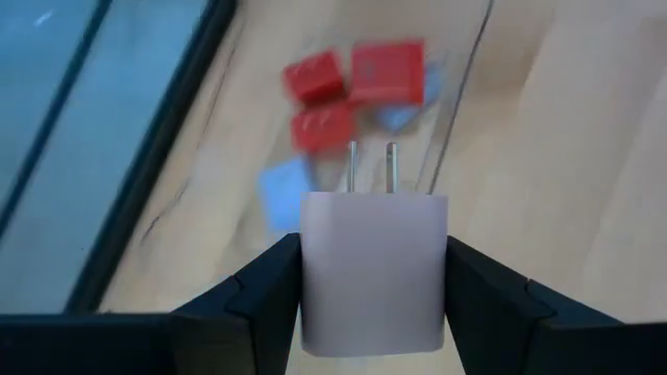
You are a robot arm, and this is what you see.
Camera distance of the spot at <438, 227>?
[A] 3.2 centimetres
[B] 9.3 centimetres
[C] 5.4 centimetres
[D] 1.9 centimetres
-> B
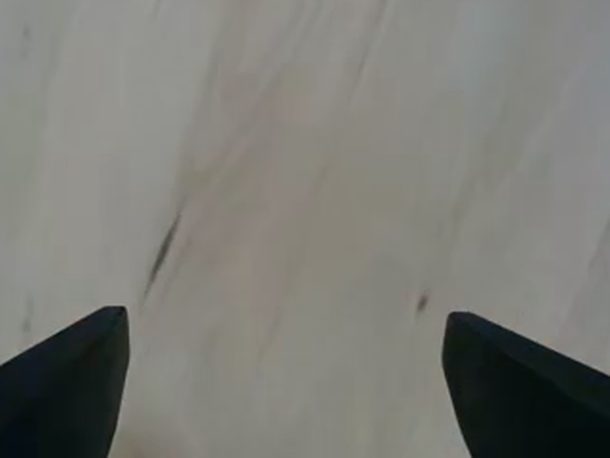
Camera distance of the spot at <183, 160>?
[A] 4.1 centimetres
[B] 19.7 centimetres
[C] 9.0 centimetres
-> B
